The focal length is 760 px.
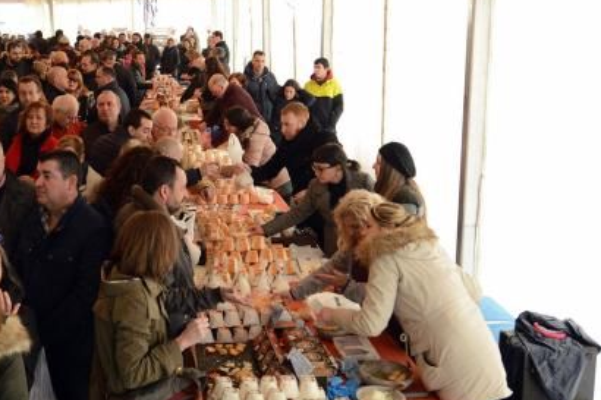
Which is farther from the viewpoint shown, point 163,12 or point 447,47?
point 163,12

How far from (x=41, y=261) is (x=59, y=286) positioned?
14 cm

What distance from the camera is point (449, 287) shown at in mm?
3079

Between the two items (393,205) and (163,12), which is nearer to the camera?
(393,205)

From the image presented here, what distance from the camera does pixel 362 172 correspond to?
191 inches

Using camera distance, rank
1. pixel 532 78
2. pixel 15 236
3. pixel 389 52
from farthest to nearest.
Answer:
pixel 389 52, pixel 532 78, pixel 15 236

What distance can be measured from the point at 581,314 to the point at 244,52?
15.4m

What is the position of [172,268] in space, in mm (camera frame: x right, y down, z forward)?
(-496, 263, 2872)

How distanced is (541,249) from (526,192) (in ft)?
1.20

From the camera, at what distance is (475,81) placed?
5414 millimetres

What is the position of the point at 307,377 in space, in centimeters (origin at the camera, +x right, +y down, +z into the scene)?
(1, 68, 299)

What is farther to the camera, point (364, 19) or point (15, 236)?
point (364, 19)

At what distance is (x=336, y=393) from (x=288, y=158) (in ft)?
10.7

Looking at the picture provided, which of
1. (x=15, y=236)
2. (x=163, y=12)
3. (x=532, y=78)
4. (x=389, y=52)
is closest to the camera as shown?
(x=15, y=236)

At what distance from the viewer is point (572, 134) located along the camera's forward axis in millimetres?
4305

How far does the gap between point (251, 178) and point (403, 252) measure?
10.9 ft

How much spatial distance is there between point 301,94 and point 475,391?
5.92m

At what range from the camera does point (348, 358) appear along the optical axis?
332cm

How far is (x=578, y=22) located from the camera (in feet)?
13.9

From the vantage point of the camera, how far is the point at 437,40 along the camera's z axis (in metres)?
6.32

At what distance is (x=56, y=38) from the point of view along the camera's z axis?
14833 millimetres

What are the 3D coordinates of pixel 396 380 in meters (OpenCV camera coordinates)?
(0.37, 0.72, 3.15)

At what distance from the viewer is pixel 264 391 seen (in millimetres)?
2851
